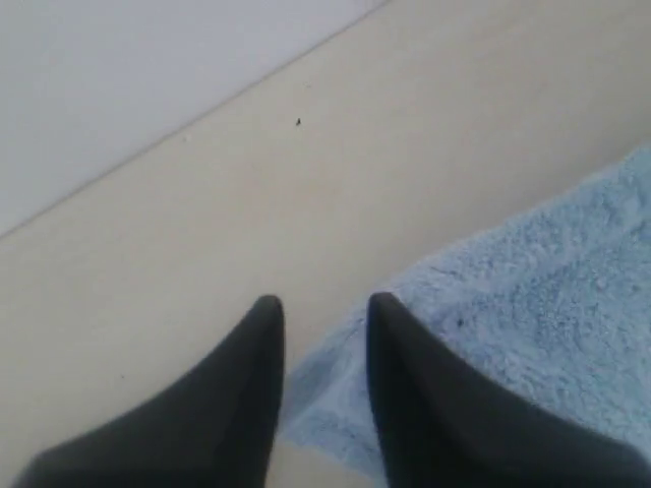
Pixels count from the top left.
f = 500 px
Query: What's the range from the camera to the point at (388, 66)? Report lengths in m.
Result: 0.320m
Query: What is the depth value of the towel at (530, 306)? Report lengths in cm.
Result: 24.5cm
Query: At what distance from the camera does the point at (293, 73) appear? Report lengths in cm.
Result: 35.1cm
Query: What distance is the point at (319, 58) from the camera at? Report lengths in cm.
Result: 34.5cm
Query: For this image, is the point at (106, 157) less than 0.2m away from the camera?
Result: no
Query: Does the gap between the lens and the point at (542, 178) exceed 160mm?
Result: yes
